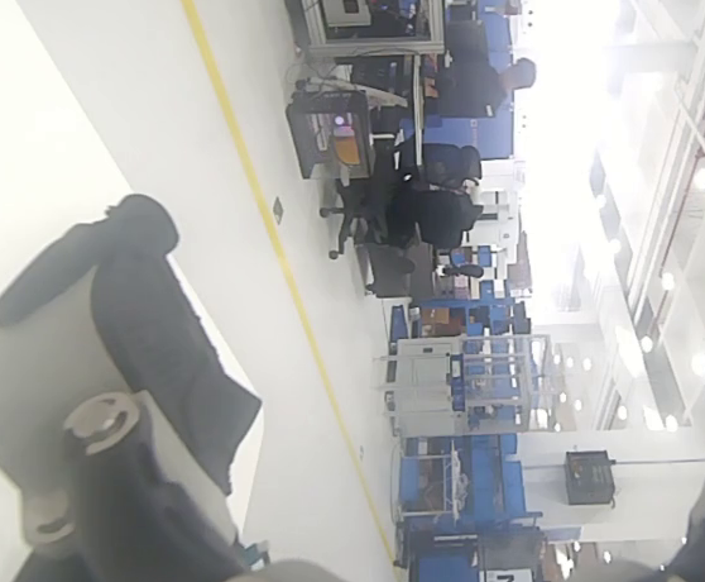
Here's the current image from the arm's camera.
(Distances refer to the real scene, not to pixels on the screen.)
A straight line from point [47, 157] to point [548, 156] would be 6.56 metres long.
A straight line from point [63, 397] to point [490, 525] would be 6.01 metres long.
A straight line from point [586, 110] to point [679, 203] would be 1.55 metres long.
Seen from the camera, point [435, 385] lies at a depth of 5.66 metres.
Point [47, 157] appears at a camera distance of 0.51 metres.
